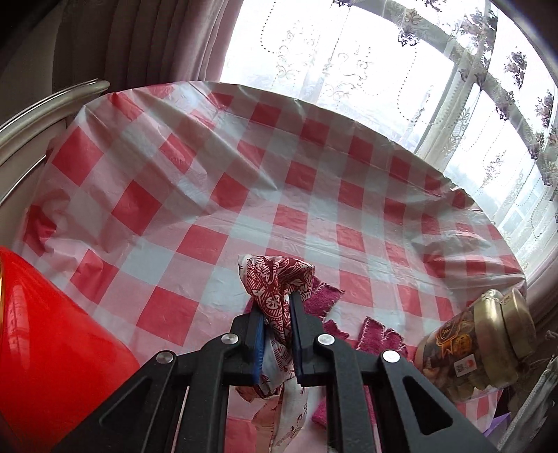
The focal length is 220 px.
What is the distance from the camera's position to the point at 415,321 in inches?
10.65

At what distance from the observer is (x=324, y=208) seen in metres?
0.401

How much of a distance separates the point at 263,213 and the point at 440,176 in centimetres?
48.6

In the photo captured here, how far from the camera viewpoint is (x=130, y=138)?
8.18 inches

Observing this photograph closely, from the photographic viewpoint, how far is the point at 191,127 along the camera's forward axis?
11.46 inches

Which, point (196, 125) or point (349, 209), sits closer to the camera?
point (196, 125)

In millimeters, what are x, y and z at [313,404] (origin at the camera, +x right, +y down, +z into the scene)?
(38, 164, 166)

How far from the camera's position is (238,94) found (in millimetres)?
395

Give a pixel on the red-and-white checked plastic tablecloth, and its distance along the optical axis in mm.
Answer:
(244, 174), 361 mm

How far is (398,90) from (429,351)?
1.831 ft

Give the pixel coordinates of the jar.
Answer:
[478,338]

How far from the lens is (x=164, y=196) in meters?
0.265

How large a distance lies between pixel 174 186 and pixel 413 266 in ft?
1.479

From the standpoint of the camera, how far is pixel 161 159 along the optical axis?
24.9 cm

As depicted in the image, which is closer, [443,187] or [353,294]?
[353,294]

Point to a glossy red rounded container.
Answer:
(52,348)

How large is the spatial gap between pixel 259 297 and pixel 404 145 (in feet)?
1.903

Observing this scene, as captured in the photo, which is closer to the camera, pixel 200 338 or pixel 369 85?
pixel 200 338

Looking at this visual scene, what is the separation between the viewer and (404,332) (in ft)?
0.826

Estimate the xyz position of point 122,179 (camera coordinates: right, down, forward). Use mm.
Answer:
(-194, -76, 214)
